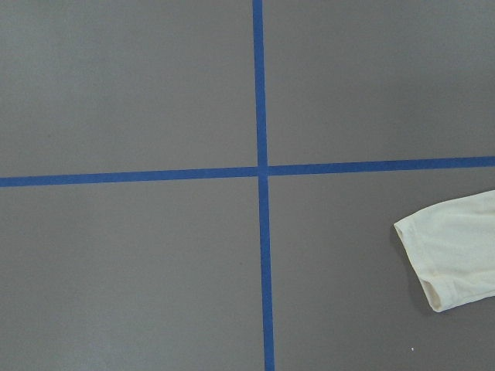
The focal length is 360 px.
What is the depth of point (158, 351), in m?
0.37
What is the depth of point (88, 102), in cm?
37.8
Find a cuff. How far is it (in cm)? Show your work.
Position in the image: (427, 258)
Opposite edges: (403, 219), (448, 308)
Span in the image = sqrt((448 - 403)^2 + (308 - 219)^2) = 100 px
Physical span: about 9.1 cm
Depth = focal length * physical span / span in the image = 360 * 9.1 / 100 = 32.8 cm
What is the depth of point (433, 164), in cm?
35.2
